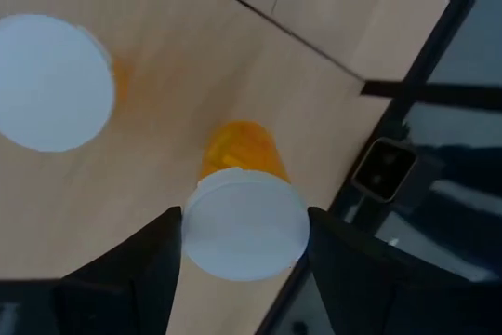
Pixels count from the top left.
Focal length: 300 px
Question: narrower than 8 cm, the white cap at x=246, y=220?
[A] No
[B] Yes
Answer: [B] Yes

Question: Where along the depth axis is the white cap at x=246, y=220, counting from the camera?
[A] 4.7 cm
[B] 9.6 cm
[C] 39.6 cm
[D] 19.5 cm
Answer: [B] 9.6 cm

